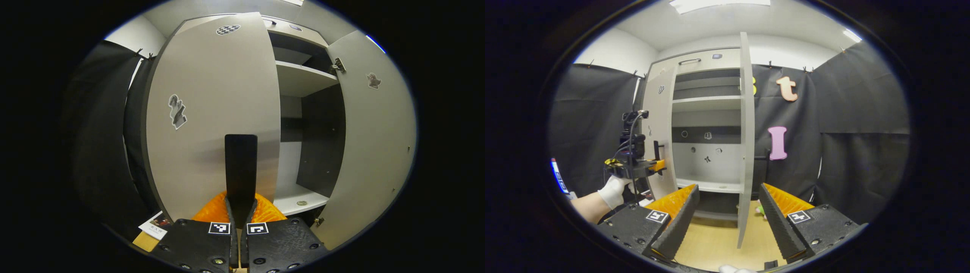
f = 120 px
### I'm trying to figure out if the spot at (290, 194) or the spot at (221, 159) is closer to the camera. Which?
The spot at (221, 159) sits closer.

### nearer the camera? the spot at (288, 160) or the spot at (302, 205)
The spot at (302, 205) is closer to the camera.

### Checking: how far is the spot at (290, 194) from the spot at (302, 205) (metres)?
They're about 0.118m apart.

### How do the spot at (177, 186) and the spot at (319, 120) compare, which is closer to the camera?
The closer one is the spot at (177, 186).

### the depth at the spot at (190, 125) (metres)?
Maybe 0.192m.

